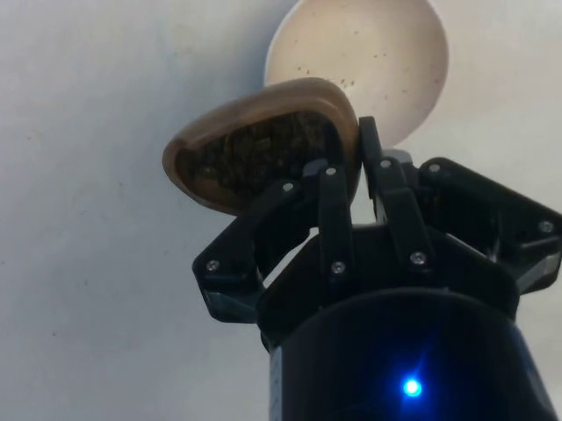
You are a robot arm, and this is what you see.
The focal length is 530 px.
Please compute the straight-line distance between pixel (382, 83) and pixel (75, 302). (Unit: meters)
0.326
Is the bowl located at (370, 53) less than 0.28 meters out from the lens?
No
